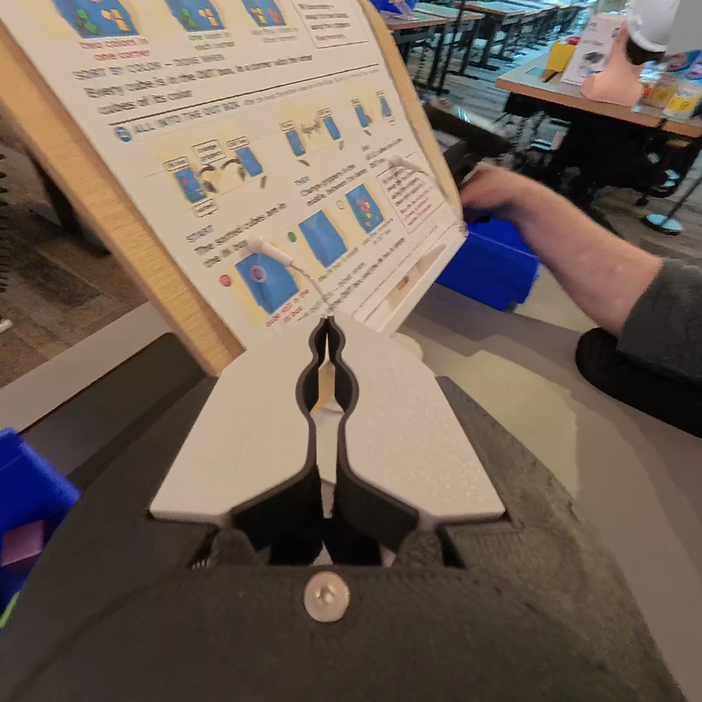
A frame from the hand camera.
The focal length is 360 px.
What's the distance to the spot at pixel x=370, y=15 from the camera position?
From the viewpoint of this photo, the spot at pixel x=370, y=15 is 317 millimetres away.
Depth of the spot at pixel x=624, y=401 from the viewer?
From the viewpoint of this photo, the spot at pixel x=624, y=401 is 476 millimetres away.
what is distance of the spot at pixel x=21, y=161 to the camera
In camera coordinates, the spot at pixel x=21, y=161 has a depth of 2048 millimetres.
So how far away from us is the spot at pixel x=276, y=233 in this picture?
Measured from the camera, the spot at pixel x=276, y=233 is 208 millimetres away.
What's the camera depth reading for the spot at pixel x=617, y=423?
The spot at pixel x=617, y=423 is at a depth of 453 millimetres.
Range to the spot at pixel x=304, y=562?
The estimated depth of the spot at pixel x=304, y=562 from the camera is 299 millimetres.
